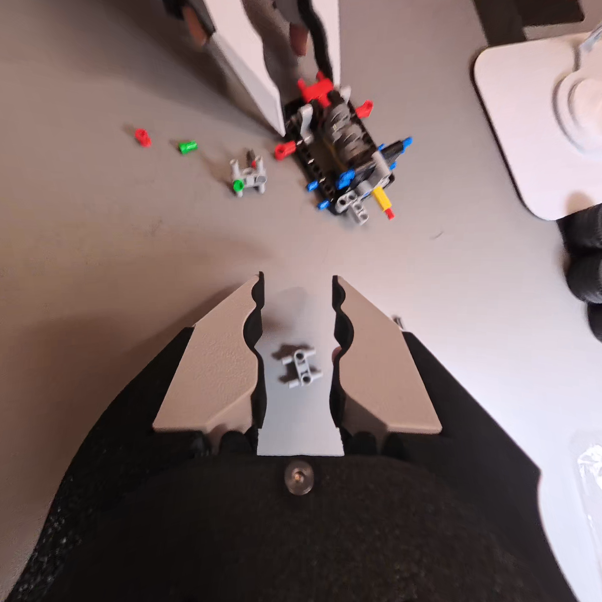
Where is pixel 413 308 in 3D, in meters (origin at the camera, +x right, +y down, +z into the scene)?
(0.088, 0.006, 0.197)

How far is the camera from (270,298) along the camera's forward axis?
0.178 metres

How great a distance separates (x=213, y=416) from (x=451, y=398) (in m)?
0.064

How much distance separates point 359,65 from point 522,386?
29.8cm

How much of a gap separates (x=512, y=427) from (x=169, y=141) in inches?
13.31

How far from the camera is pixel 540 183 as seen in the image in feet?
0.750

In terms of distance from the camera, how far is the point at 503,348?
0.208m

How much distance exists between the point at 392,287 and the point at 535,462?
0.599ft

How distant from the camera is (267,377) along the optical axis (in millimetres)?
172

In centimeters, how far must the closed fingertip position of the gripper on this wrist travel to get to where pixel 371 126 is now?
15.1

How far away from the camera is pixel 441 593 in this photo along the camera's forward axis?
0.037 metres

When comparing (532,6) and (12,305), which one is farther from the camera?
(532,6)

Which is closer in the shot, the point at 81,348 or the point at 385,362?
the point at 385,362

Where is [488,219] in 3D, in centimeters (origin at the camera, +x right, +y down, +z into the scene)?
(16.3, -7.1, 21.9)

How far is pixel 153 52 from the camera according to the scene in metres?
0.180

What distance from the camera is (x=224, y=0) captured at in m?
0.130

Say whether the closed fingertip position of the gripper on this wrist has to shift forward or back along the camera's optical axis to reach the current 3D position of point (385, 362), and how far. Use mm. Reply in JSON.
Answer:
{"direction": "back", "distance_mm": 73}

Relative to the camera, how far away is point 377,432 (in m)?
0.065

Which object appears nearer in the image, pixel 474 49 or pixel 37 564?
pixel 37 564

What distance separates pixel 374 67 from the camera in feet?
0.699

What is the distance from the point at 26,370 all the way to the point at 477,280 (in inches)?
12.58

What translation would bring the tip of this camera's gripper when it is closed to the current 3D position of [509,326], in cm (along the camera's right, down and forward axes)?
(17.5, 3.6, 5.9)

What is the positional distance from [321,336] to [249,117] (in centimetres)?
17.1

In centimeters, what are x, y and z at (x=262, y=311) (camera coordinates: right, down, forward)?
(-2.7, 0.7, 17.6)

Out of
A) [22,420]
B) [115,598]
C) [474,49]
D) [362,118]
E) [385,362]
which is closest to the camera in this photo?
[115,598]

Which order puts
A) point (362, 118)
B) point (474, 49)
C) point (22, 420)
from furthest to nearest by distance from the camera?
1. point (474, 49)
2. point (362, 118)
3. point (22, 420)

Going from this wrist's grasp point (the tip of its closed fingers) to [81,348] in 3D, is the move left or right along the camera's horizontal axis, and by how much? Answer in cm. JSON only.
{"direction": "left", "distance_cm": 13.4}
